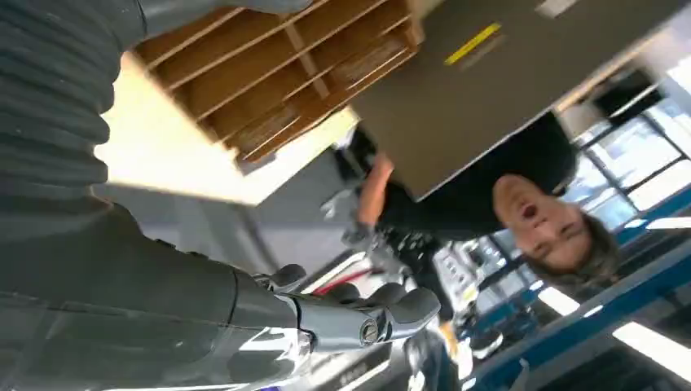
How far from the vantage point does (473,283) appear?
2089 millimetres

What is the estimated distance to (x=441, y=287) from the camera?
2016mm

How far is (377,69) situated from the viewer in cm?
28.7

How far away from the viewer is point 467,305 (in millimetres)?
2044

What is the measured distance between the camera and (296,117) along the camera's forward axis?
28.3cm
